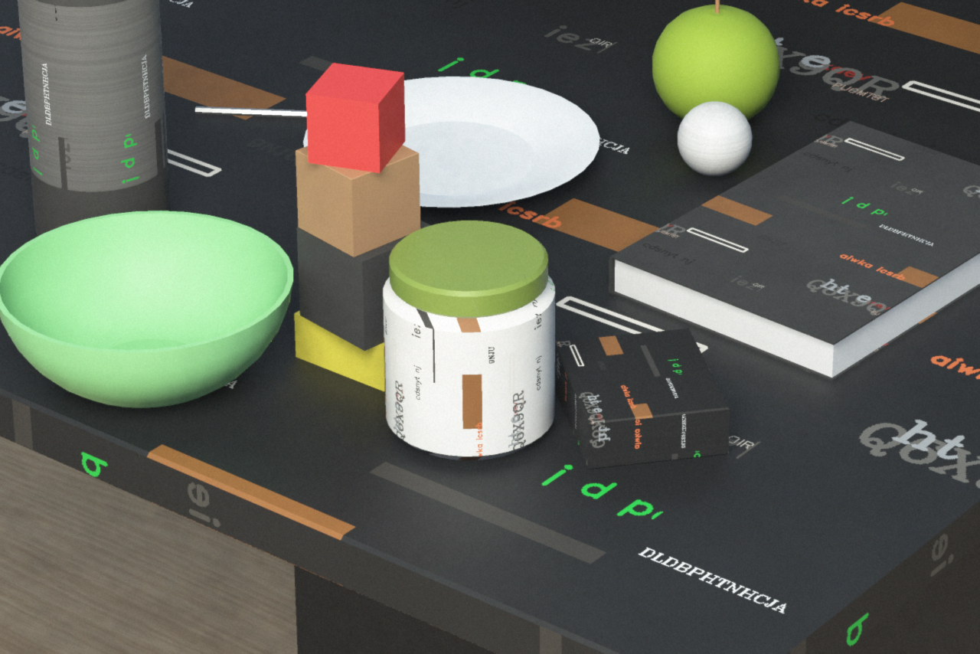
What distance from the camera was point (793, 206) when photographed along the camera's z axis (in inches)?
79.21

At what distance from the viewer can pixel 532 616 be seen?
1.70 m

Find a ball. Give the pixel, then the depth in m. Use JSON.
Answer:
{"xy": [714, 138], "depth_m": 2.068}

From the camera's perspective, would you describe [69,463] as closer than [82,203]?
Yes

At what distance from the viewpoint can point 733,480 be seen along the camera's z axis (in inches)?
70.99

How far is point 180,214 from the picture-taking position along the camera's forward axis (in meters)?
1.94

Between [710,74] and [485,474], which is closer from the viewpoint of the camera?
[485,474]

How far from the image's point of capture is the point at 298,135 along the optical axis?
2145 mm

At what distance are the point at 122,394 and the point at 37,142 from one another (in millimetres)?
224

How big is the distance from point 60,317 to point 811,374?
0.39m

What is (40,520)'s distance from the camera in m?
3.41

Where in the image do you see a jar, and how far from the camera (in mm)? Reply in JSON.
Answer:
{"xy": [469, 340], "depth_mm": 1782}

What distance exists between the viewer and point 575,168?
207.1cm

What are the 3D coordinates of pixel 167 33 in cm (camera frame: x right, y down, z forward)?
(-20.1, -18.3, 227.3)

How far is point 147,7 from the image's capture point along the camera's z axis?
196.4cm

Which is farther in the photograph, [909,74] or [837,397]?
[909,74]

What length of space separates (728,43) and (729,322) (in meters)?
0.25

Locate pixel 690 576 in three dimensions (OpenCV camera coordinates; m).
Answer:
(0.095, 0.118, 1.728)

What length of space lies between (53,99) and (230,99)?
230mm
